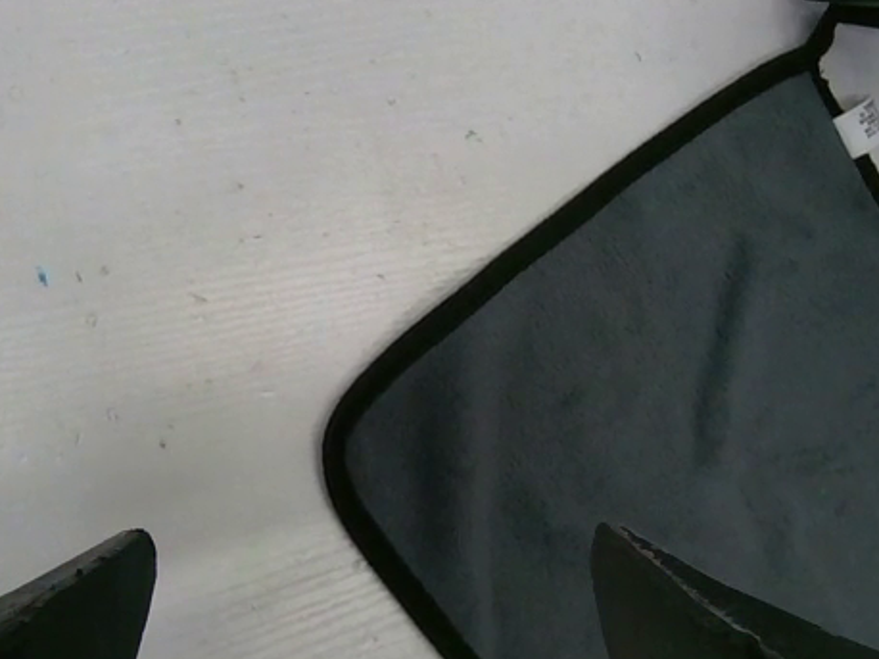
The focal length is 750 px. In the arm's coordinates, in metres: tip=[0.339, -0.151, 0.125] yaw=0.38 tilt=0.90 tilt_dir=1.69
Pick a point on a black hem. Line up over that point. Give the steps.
Black hem: pixel (801, 60)
Where the gripper would land: (282, 489)
Gap right in the picture ≈ 0.230 m
Gap up in the picture ≈ 0.187 m
Picture right, in the arm's axes = (cos(yaw), sin(yaw)) = (cos(0.38), sin(0.38)) = (0.929, 0.371)
Picture up, in the arm's axes = (-sin(yaw), cos(yaw)) = (-0.371, 0.929)
Move = gap right × picture right + gap up × picture up = 0.230 × (0.929, 0.371) + 0.187 × (-0.371, 0.929) = (0.144, 0.259) m
New position = tip + move = (0.339, -0.151) + (0.144, 0.259) = (0.483, 0.108) m
Length of the move = √(0.144² + 0.259²) = 0.296 m
Already lined up (within 0.02 m)? 0.296 ≥ 0.02, so no
